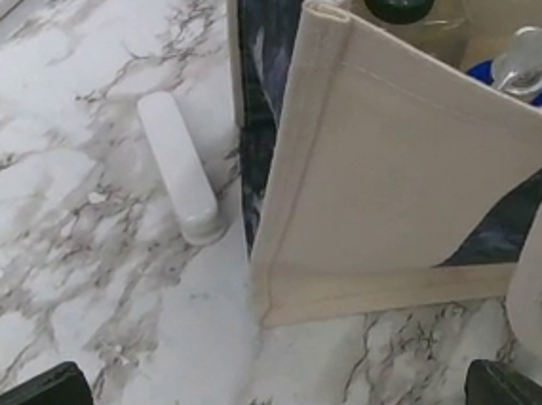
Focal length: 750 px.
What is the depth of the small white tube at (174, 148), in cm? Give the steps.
Actual size ≈ 10.9 cm
Edge pixels: (153, 92), (209, 241)
Apparent size = √((209 − 153)² + (241 − 92)²) = 159 px
Distance = focal length × actual size ÷ apparent size = 750 × 10.9 ÷ 159 = 51.4 cm
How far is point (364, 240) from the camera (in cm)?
36.1
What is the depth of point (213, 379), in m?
0.473
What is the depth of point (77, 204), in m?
0.513
